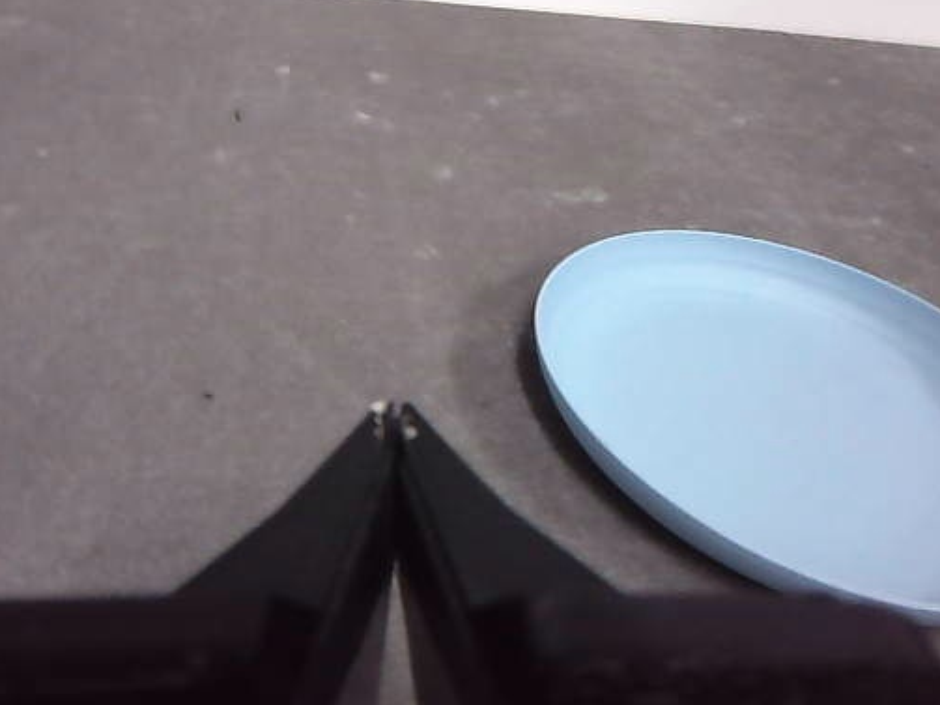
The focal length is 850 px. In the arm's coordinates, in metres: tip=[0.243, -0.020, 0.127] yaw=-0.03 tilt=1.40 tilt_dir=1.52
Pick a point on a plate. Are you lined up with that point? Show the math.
Plate: at (776, 399)
Spot straight below the gripper: below the picture
Error right in the picture ≈ 0.164 m
Error up in the picture ≈ 0.171 m
Picture right, in the arm's axes = (cos(yaw), sin(yaw)) = (cos(-0.03), sin(-0.03)) = (1.000, -0.030)
Picture up, in the arm's axes = (-sin(yaw), cos(yaw)) = (0.030, 1.000)
Move = error right × picture right + error up × picture up = 0.164 × (1.000, -0.030) + 0.171 × (0.030, 1.000) = (0.169, 0.166) m
New position = tip + move = (0.243, -0.020) + (0.169, 0.166) = (0.412, 0.146) m
Length of the move = √(0.169² + 0.166²) = 0.237 m
Lined up (within 0.02 m)? 0.237 ≥ 0.02, so no
